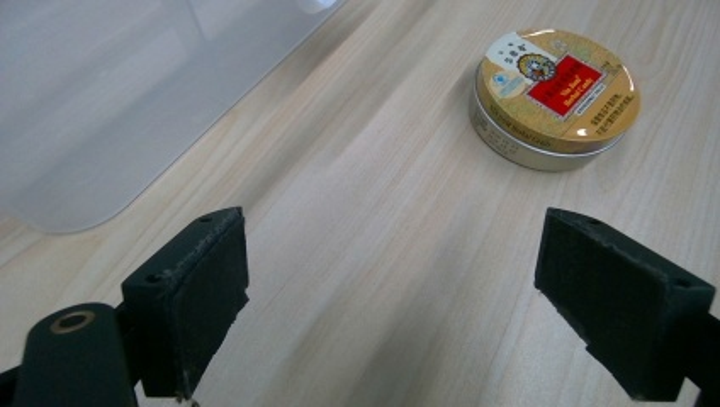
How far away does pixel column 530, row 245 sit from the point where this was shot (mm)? The camera is 153 mm from pixel column 530, row 245.
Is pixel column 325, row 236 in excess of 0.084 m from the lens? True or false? True.
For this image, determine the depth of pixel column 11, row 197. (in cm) It's roughly 15.8 cm from the lens.
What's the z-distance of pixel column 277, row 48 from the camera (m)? Depth: 0.204 m.
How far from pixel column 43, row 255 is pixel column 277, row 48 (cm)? Roughly 14.6 cm.
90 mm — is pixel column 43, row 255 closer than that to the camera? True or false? False.
